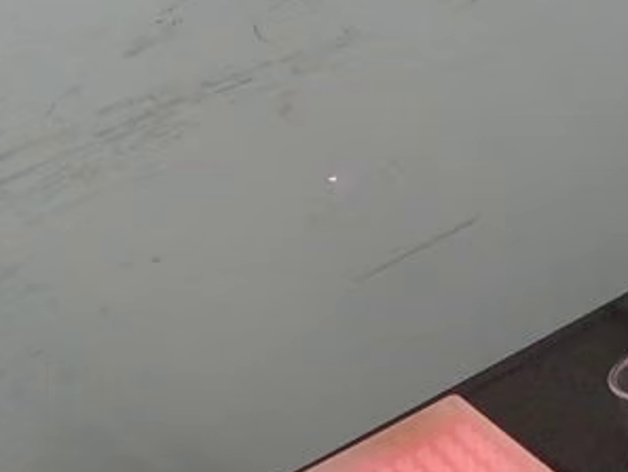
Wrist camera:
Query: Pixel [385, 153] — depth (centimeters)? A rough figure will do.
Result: 66 centimeters.
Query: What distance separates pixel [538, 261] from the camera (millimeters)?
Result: 719 millimeters.
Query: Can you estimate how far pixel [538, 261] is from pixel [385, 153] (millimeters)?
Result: 171 millimeters.
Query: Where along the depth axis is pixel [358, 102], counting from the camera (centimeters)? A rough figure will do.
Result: 65 centimeters.
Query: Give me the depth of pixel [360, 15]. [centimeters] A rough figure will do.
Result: 63 centimeters.
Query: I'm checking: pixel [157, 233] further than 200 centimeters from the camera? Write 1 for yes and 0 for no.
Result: 0
